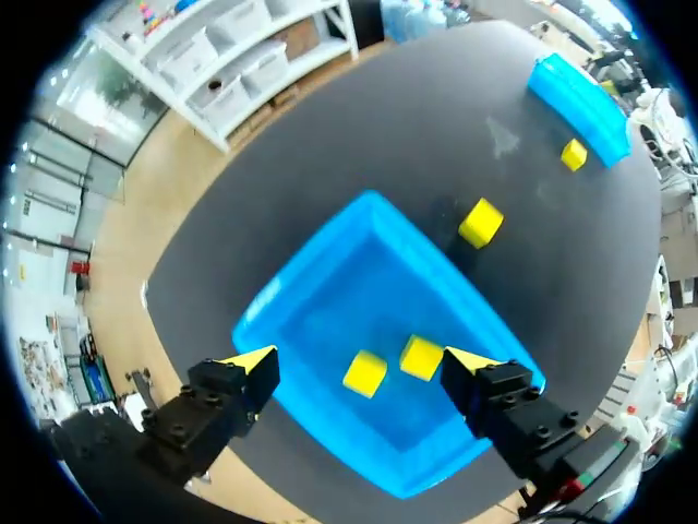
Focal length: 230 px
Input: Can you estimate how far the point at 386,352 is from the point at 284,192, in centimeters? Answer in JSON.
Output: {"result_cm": 21.3}
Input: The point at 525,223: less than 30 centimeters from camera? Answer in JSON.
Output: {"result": true}
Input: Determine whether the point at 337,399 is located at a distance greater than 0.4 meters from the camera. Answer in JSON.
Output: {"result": false}
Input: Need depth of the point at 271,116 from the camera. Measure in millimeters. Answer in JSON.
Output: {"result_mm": 1173}
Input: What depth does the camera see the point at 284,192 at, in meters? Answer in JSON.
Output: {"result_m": 0.256}
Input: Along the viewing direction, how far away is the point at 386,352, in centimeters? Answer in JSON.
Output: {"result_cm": 21.7}
